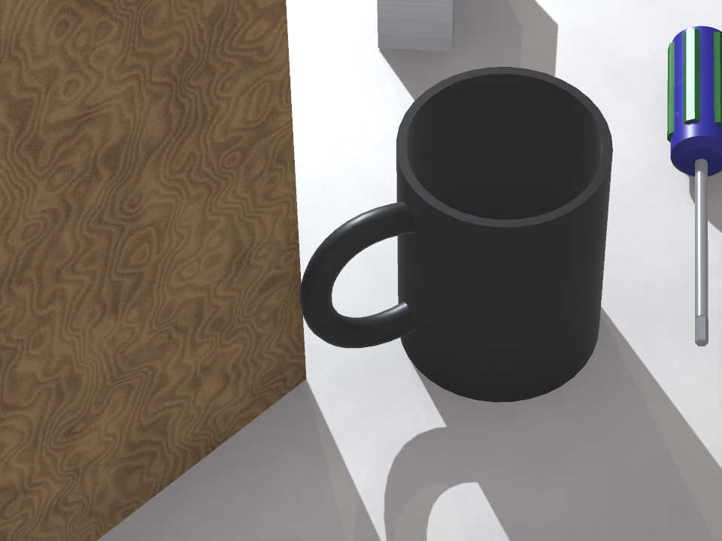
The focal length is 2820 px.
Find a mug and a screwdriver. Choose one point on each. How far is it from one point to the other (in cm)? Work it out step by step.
Mug: pixel (477, 272), depth: about 85.8 cm
Screwdriver: pixel (696, 137), depth: about 95.0 cm
Difference in the image plane: about 9.0 cm
Depth difference = 95.0 - 85.8 = 9.2 cm
Straight-line distance = sqrt(difference in the image plane^2 + depth difference^2) = sqrt(9.0^2 + 9.2^2) = 12.9 cm
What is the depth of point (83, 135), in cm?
74.8
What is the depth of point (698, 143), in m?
0.95
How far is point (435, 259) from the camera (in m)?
0.86
